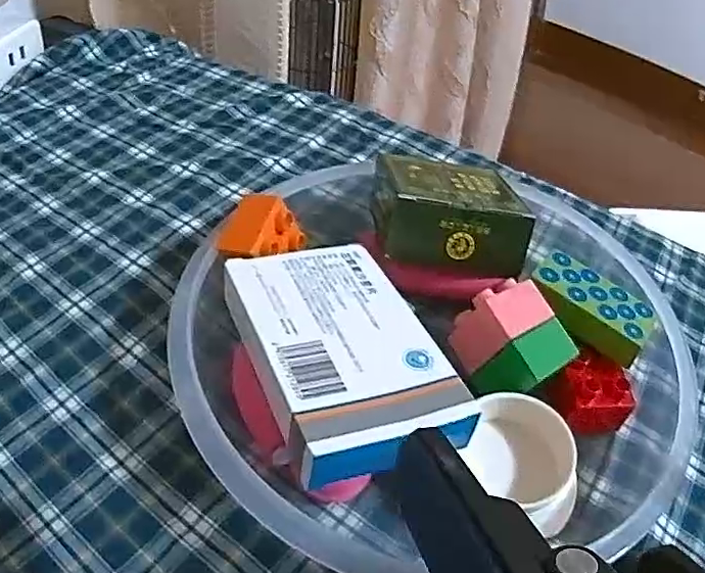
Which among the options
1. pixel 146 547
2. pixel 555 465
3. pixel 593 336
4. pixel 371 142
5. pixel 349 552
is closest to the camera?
pixel 349 552

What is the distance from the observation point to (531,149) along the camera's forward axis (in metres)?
1.902

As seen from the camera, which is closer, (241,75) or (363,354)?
(363,354)

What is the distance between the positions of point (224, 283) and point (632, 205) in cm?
178.4

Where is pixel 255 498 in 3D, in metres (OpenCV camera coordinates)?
(-0.028, 0.066, 0.187)

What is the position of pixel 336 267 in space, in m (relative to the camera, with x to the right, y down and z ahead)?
(-0.006, -0.008, 0.259)

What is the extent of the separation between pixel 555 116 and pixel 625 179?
36.8cm

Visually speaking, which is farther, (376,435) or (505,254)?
(505,254)

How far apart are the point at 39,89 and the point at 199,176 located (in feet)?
0.620

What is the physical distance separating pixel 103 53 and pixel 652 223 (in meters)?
0.557

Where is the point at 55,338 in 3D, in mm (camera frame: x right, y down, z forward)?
(-132, 25, 259)

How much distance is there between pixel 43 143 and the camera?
372mm

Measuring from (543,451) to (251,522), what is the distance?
0.368 ft

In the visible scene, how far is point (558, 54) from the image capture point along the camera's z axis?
2472 millimetres

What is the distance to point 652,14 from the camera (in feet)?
7.061

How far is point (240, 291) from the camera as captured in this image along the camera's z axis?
0.781 ft

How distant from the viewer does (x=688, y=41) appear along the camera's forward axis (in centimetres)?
212.9

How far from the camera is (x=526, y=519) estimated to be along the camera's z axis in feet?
0.298

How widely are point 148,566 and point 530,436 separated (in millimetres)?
149

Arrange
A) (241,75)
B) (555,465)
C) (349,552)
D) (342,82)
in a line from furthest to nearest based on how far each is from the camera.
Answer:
(342,82) > (241,75) > (555,465) > (349,552)

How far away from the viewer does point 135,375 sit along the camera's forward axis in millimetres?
253

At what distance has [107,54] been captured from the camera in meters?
0.475

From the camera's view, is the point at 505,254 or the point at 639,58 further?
the point at 639,58
